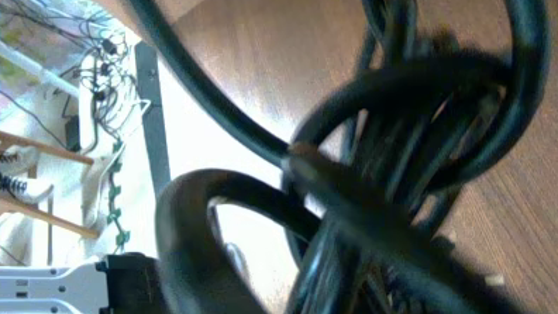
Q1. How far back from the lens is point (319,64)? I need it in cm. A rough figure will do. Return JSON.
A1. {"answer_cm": 63}

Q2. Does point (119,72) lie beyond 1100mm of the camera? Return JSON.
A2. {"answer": true}

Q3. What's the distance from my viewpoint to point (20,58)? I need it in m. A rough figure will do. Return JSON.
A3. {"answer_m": 2.38}

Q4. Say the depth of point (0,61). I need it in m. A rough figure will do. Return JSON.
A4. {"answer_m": 2.38}

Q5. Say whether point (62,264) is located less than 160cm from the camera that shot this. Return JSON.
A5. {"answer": false}

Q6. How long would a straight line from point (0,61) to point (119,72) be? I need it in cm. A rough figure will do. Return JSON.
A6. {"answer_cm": 56}

